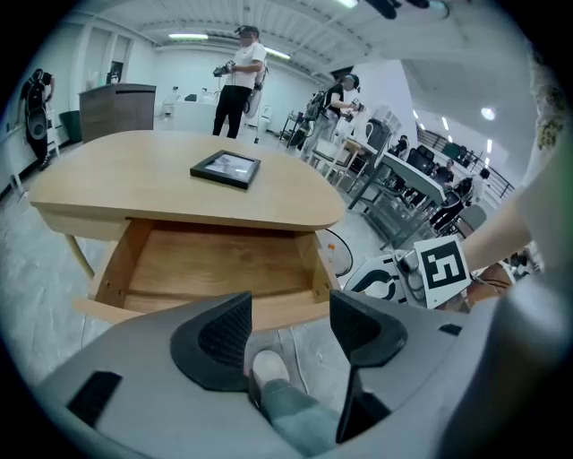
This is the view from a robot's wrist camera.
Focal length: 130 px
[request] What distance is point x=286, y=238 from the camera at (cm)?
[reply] 32.3 centimeters.
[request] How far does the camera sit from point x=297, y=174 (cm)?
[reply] 40.1 centimeters.
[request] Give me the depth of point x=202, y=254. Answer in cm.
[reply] 22.0 centimeters.
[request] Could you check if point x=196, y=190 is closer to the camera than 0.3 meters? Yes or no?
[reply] Yes.
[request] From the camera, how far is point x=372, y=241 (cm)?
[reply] 125.1 centimeters.
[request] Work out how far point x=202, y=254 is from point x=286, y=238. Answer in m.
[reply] 0.185 meters.
